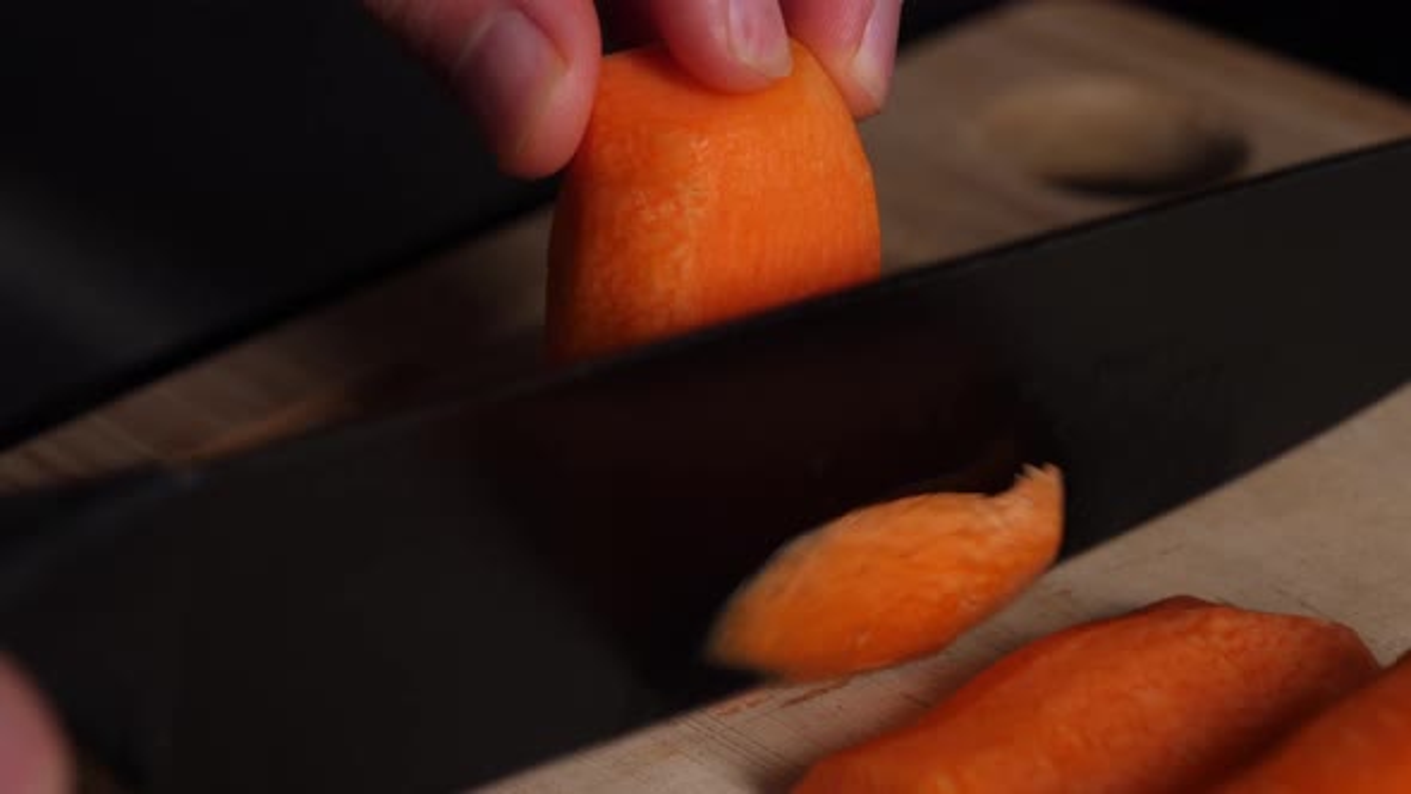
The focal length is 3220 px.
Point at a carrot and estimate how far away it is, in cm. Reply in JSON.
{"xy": [890, 582], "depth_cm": 36.5}
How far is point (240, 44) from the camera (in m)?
0.493
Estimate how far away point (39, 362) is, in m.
0.483
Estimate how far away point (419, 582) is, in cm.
33.9
